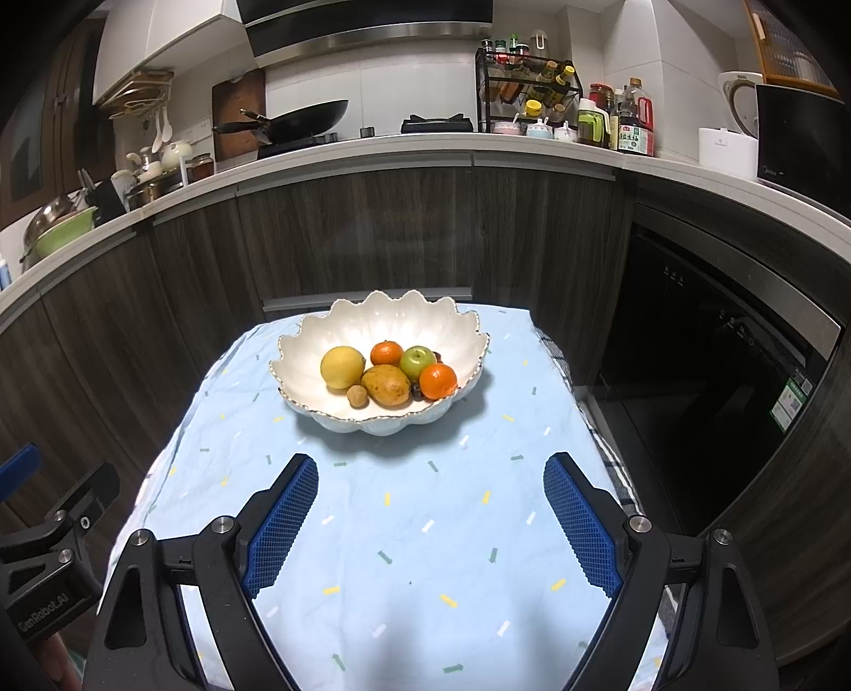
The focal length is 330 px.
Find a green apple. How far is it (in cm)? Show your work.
Position in the image: (418, 358)
Opposite edges: (404, 373), (428, 348)
Size in the image = sqrt((428 - 404)^2 + (373 - 348)^2) = 35 px
True size: about 4.5 cm
Depth = focal length * true size / size in the image = 330 * 4.5 / 35 = 42.4 cm
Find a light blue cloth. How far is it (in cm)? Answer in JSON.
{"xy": [485, 589], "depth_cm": 22.3}
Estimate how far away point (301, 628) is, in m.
0.191
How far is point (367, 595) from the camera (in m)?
0.222
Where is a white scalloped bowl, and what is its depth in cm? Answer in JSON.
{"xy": [409, 320], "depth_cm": 52.0}
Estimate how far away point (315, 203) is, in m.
0.673
